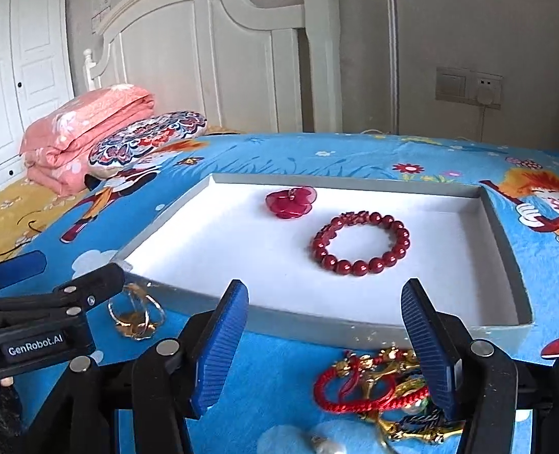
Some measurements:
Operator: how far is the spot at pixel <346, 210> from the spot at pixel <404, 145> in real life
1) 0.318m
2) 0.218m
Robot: 2
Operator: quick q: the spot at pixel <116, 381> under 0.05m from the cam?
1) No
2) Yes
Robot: 1
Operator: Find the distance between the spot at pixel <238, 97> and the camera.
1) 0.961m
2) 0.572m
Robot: 1
